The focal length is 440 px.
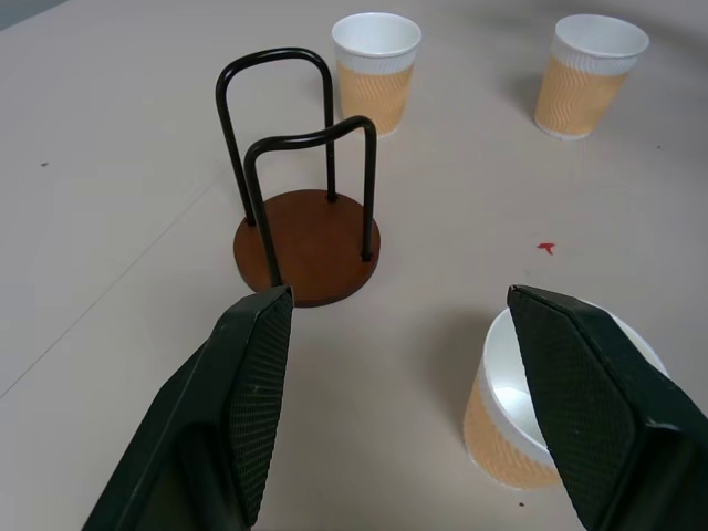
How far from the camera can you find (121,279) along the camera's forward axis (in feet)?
0.996

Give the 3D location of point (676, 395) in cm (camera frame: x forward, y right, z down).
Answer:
(6.2, 4.6, 1.8)

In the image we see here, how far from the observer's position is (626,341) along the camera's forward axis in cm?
7.1

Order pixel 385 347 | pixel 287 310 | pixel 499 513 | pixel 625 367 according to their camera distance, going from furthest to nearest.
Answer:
pixel 385 347, pixel 499 513, pixel 287 310, pixel 625 367

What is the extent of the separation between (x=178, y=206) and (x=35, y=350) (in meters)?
0.139

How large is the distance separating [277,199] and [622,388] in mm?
304

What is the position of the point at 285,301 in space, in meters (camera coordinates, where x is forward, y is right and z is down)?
(0.098, -0.015, 0.008)

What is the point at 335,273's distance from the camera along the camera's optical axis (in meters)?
0.295

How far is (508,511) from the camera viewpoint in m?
0.215

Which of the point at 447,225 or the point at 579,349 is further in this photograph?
the point at 447,225

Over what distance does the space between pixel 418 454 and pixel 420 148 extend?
0.847ft

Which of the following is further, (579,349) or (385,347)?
(385,347)

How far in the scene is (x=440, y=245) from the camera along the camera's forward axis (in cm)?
31.9

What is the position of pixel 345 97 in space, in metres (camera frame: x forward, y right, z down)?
(0.365, -0.007, -0.142)

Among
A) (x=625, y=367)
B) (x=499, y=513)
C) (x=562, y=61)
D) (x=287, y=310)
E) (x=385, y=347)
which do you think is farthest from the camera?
(x=562, y=61)

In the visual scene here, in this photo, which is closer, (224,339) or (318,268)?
(224,339)

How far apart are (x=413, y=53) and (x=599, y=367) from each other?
0.331m

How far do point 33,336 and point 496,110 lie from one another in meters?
0.423

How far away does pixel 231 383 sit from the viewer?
6.5 cm

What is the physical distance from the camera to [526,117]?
415 millimetres

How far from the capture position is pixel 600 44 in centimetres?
36.4

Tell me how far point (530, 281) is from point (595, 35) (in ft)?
0.764

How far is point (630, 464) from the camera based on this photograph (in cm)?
6.0
